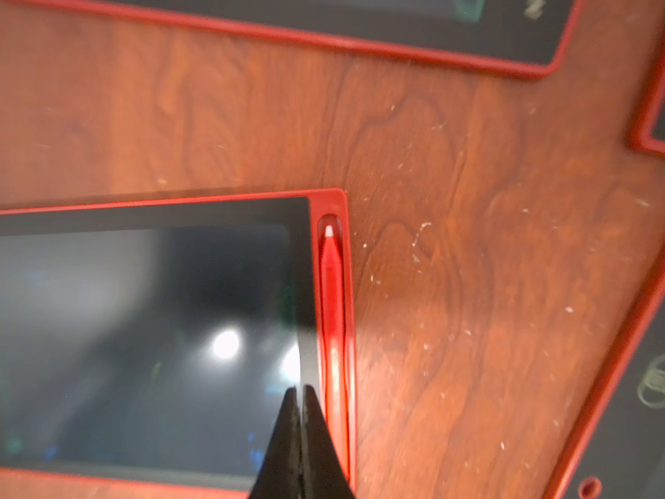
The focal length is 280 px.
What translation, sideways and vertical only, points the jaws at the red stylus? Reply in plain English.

Lining up the fingers on the red stylus means moving them 9 mm to the right and 31 mm up.

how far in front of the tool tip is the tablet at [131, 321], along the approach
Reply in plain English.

Looking down the gripper's axis, the fingertips are behind the tablet at [131, 321] by 41 mm.

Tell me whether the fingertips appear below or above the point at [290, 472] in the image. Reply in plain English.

The fingertips appear above the point at [290, 472] in the image.

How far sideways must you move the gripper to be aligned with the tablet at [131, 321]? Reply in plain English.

Taken left-right from the claw, the tablet at [131, 321] is located 84 mm to the left.

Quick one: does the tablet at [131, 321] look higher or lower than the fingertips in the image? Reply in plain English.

The tablet at [131, 321] is higher in the image.

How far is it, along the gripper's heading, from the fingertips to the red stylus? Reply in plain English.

The axial distance from the jaws to the red stylus is 36 mm.

